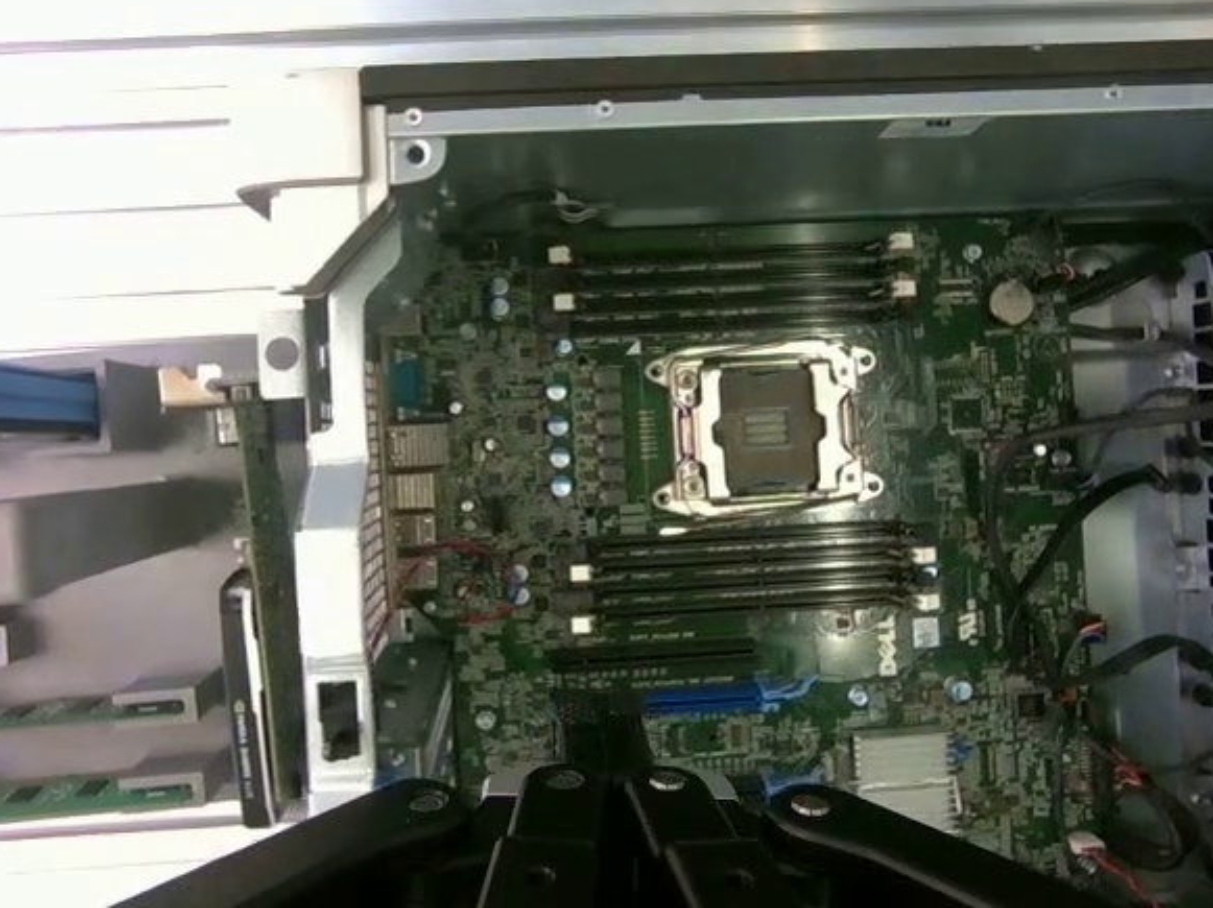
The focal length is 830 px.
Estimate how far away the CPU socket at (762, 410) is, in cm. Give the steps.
True size ≈ 7.2 cm
Edge pixels: (758, 345), (769, 509)
Size in pixels = sqrt((769 - 758)^2 + (509 - 345)^2) = 164 px
Depth = focal length * true size / size in pixels = 830 * 7.2 / 164 = 36.4 cm
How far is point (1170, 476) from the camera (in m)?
0.38
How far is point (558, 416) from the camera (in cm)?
36.0
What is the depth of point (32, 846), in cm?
37.1
